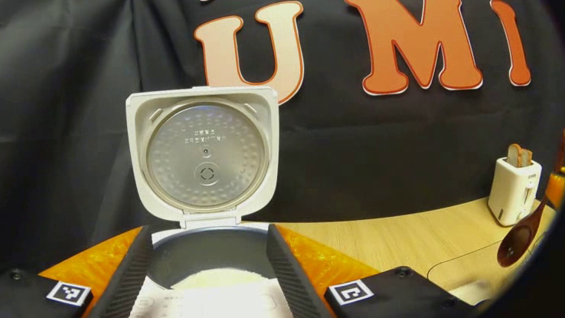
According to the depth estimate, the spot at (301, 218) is 72 centimetres from the camera.
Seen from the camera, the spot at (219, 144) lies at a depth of 39 centimetres.
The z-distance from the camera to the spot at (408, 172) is 63 centimetres.
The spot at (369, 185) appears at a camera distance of 66 centimetres.
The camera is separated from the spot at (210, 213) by 42 centimetres.
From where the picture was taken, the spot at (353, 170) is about 65 centimetres away.
